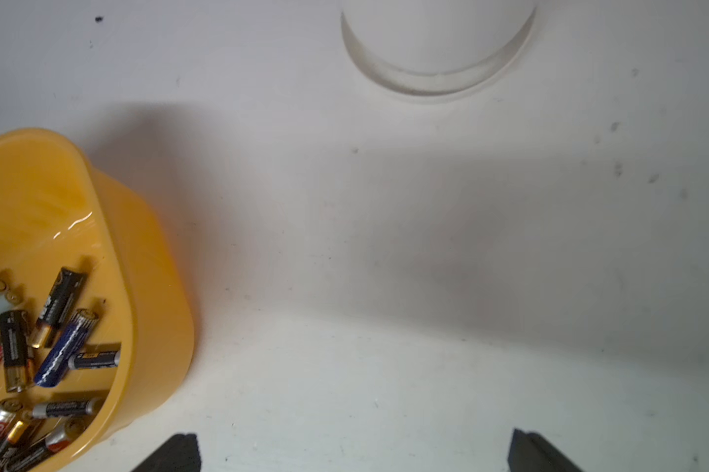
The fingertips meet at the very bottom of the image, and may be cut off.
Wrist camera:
TCP correction for the shallow yellow plastic box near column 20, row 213 = 219mm to the left, then 17mm up
the blue battery near column 53, row 369 along-axis offset from the gripper tips = 95mm
gripper advance to level with the shallow yellow plastic box = 144mm
the black-and-copper battery near column 66, row 289 left or right of hand = Left
sideways offset of the blue battery near column 53, row 369 from fingertips = 190mm to the left
the black-and-copper battery near column 66, row 289 axial distance ahead of gripper = 125mm
